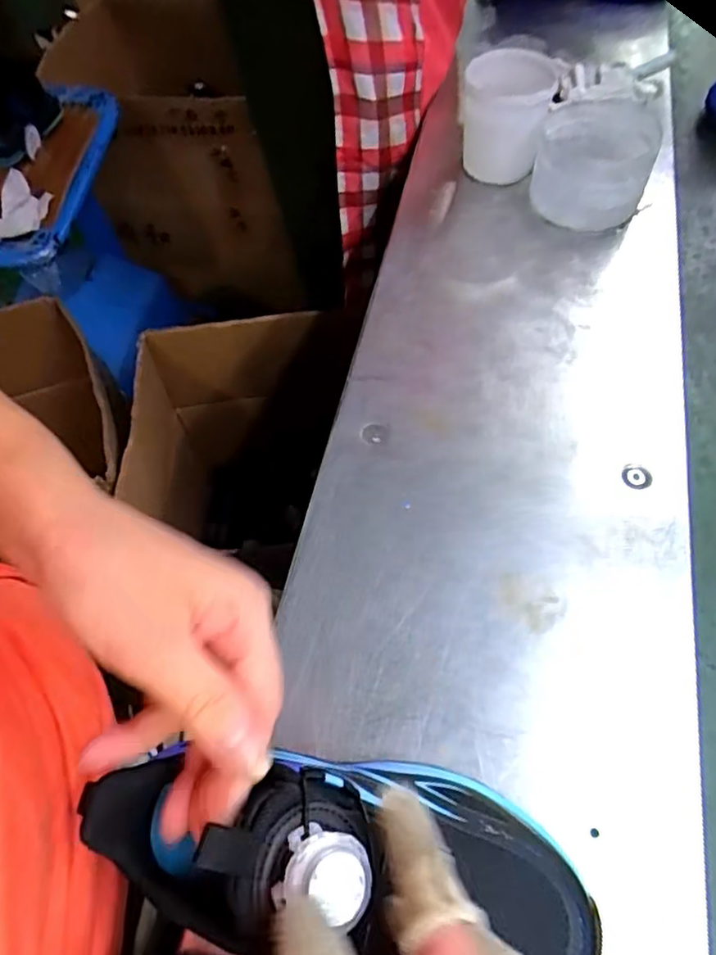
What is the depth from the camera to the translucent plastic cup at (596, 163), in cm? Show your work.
Edges: (596, 99), (596, 233)
True span parallel to the image plane ~ 11.4 cm
Span in pixels = 233 - 99 = 134 px
Focal length ~ 610 px
Distance = focal length * true span / span in pixels = 610 * 11.4 / 134 = 51.9 cm
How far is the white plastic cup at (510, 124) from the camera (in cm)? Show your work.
Edges: (521, 47), (478, 181)
True span parallel to the image plane ~ 12.4 cm
Span in pixels = sqrt((521 - 478)**2 + (181 - 47)**2) = 141 px
Distance = focal length * true span / span in pixels = 610 * 12.4 / 141 = 53.6 cm
